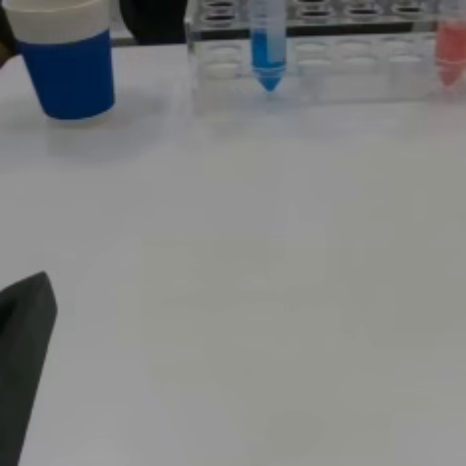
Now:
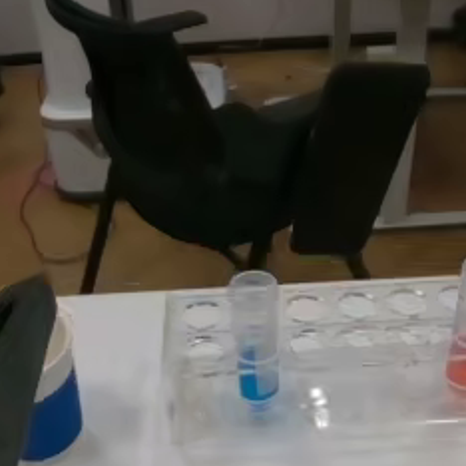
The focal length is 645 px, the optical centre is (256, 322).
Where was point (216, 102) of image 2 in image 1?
hidden
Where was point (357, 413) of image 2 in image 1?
[356, 95]
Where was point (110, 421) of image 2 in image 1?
[140, 105]
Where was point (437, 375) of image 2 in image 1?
[426, 58]
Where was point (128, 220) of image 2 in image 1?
hidden
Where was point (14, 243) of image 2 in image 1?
hidden
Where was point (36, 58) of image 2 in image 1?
hidden
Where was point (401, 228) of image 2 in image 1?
hidden
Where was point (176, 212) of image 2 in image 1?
hidden
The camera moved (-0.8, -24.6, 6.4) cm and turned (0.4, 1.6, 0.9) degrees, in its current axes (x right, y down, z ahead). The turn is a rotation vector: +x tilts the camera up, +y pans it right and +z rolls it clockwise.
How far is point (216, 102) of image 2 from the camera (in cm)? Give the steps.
Same point in image 1: hidden, so can't triangulate
Depth ≈ 194.3 cm
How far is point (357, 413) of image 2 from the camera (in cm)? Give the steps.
Same point in image 1: (356, 95)
Lens distortion: small
Corrected for the turn = (356, 95) rotated by (-0.4, -1.6, -0.9) degrees = (334, 100)
Shift in y = 100 − 413 = -313 px
Pixels from centre = 100 − 322 = -222 px
Depth = (focal length × move down − pixels from centre × move ahead) / shift = (645 × (-24.6) − (-222) × 6.4) / (-313) = (-15867 − (-1420.8)) / (-313) = -14446.2 / (-313) = 46.2 cm
